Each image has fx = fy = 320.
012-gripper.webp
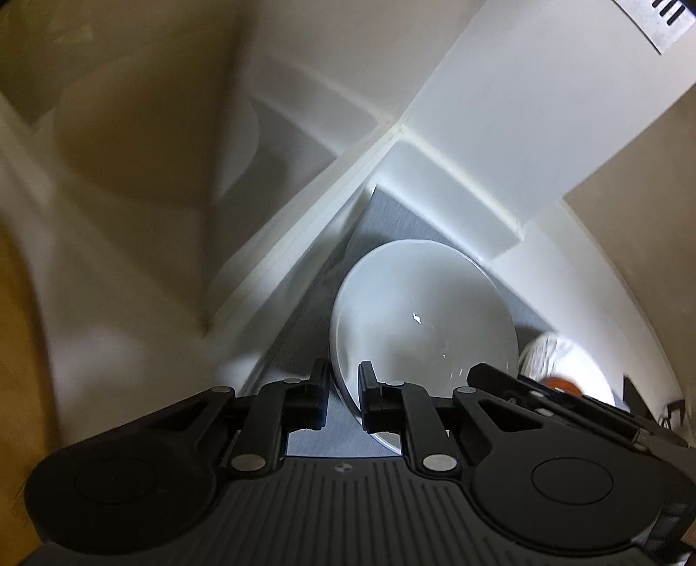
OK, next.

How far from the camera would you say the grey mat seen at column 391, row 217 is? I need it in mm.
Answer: 251 millimeters, roughly.
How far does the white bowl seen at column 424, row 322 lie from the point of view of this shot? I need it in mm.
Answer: The camera is 178 millimeters from the white bowl seen at column 424, row 322.
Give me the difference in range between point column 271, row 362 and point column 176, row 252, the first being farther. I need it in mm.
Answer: Looks like 85 millimeters.
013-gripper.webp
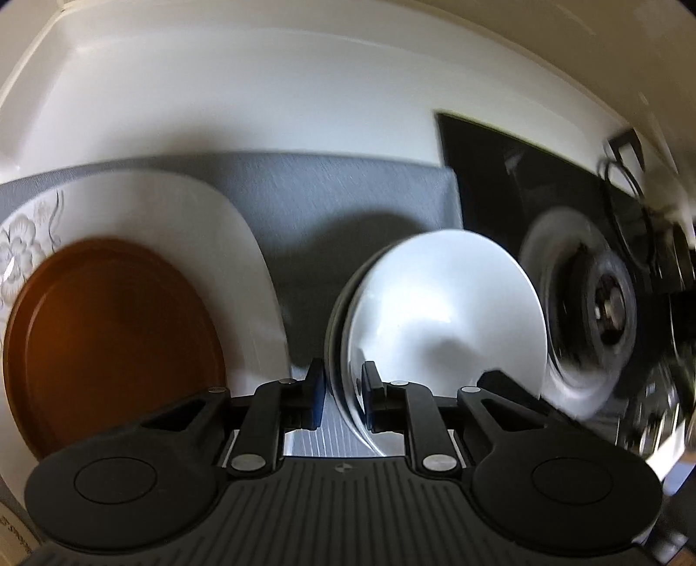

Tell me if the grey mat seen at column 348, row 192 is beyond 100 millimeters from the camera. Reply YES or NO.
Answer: YES
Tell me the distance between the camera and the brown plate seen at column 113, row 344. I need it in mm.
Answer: 146 millimeters from the camera.
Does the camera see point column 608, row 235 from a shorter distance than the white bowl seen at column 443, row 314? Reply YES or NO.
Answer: NO
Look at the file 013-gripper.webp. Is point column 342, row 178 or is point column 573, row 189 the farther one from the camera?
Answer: Point column 573, row 189 is the more distant one.
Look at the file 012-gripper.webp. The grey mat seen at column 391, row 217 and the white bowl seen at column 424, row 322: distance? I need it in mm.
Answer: roughly 105 millimeters
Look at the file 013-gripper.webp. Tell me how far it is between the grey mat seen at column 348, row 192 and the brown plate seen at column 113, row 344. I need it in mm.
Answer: About 168 millimeters, straight-line.
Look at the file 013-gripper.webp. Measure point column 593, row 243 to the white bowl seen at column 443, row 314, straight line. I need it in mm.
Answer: About 239 millimeters, straight-line.
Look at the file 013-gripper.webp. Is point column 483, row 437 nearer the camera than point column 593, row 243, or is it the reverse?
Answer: That would be point column 483, row 437.
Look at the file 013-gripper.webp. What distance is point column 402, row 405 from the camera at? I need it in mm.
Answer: Its depth is about 99 millimeters.
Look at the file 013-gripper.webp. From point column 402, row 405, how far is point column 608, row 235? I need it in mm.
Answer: It comes to 367 millimeters.
